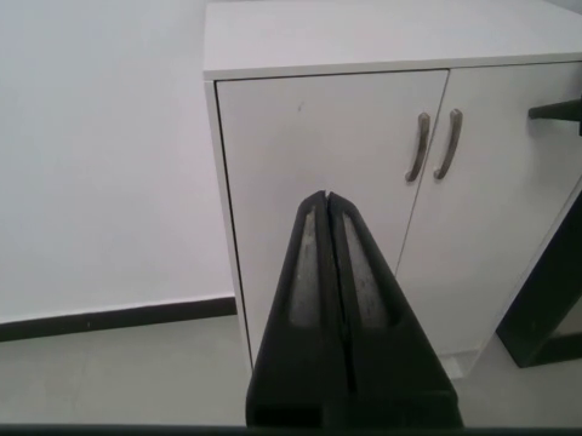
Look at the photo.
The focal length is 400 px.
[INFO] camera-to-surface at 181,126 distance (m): 0.723
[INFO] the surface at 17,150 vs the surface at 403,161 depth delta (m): 0.219
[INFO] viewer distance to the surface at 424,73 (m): 0.421
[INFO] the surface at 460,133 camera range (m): 0.472
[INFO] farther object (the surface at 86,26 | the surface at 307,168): surface at 86,26
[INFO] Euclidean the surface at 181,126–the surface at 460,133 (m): 0.476
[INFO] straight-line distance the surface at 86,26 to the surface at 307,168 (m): 0.425
